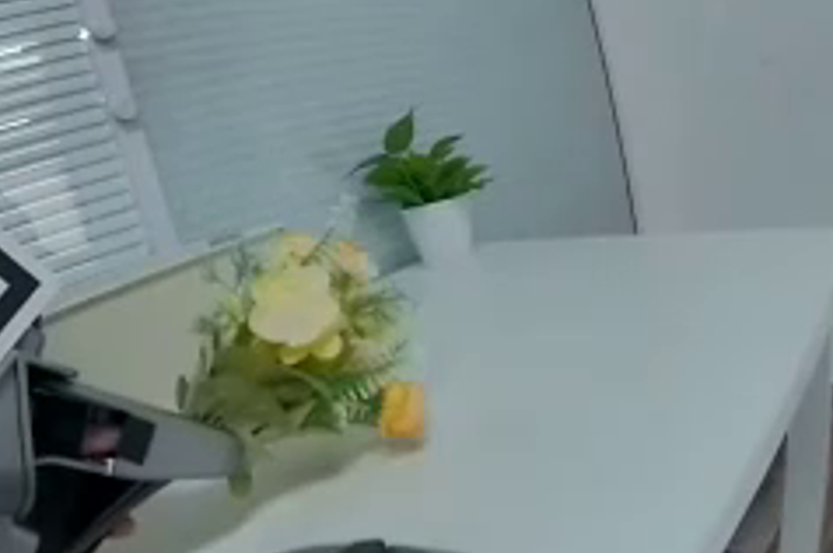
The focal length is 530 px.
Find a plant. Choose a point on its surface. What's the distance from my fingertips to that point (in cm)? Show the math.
Where the fingertips would meet: at (372, 543), depth ≈ 10.7 cm
Plant: at (404, 176), depth ≈ 74.8 cm
Ahead = object depth − fingertip depth = 74.8 − 10.7 = 64.1 cm
Right of the fingertips ≈ 0.6 cm
Down from the fingertips ≈ -22.3 cm
Straight-line distance = √(ahead² + right² + down²) = √(64.1² + 0.6² + (-22.3)²) = 67.9 cm
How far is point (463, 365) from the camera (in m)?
0.421
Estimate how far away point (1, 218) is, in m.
0.525
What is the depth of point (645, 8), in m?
1.075
